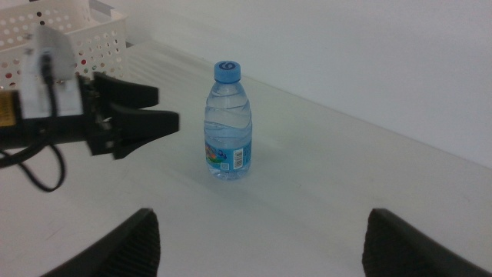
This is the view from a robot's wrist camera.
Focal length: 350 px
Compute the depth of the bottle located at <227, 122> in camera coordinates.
Maybe 43.1 centimeters.
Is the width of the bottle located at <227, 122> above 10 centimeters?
No
